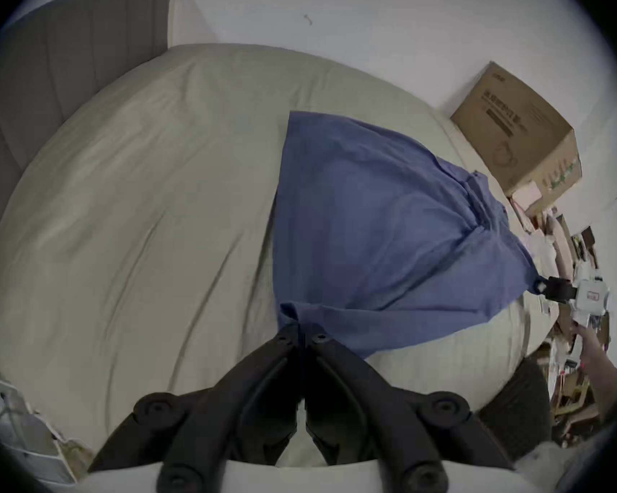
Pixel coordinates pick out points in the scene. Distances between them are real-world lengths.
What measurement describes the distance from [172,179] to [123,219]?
0.070 meters

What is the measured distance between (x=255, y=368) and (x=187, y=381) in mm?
107

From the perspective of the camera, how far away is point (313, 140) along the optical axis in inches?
10.75

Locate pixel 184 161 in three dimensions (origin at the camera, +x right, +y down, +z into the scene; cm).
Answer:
(-14.6, -10.1, 20.0)

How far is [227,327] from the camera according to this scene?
14.6cm

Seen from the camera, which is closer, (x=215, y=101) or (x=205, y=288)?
(x=205, y=288)

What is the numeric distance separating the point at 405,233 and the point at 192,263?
24.5 centimetres

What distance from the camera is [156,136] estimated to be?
0.673 ft

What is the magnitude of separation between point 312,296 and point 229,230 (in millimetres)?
99

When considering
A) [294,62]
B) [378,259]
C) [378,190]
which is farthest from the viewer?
[294,62]

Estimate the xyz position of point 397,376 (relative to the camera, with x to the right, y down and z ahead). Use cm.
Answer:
(9.2, 13.4, 17.1)

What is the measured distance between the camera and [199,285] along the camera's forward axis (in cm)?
15.4

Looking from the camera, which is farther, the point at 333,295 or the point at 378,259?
the point at 378,259

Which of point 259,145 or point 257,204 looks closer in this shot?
point 257,204

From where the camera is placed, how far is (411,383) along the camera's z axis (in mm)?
172

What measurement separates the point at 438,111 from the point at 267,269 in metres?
1.260

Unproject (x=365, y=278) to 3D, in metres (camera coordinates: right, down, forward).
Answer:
(0.059, 0.033, 0.206)

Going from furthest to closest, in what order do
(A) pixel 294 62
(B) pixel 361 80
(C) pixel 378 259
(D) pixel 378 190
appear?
(B) pixel 361 80, (A) pixel 294 62, (D) pixel 378 190, (C) pixel 378 259

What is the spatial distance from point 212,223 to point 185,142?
0.446ft

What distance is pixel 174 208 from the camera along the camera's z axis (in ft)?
0.571

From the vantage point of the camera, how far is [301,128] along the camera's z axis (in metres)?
0.282

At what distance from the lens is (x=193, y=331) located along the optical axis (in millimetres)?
137

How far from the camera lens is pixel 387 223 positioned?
244mm
